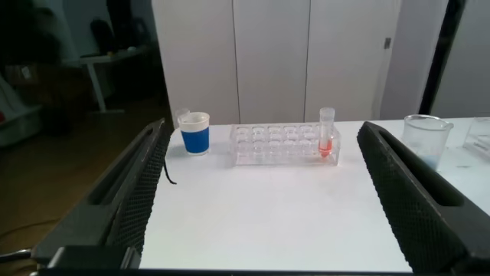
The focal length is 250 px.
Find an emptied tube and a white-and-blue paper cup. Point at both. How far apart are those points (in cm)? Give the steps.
Emptied tube: at (327, 111), depth ≈ 51.8 cm
White-and-blue paper cup: at (193, 121), depth ≈ 62.1 cm
Difference in the image plane ≈ 30.0 cm
Depth difference = 62.1 - 51.8 = 10.3 cm
Distance = √(difference in the image plane² + depth difference²) = √(30.0² + 10.3²) = 31.7 cm
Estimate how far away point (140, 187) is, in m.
0.09
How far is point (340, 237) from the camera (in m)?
0.37
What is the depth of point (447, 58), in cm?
148.3
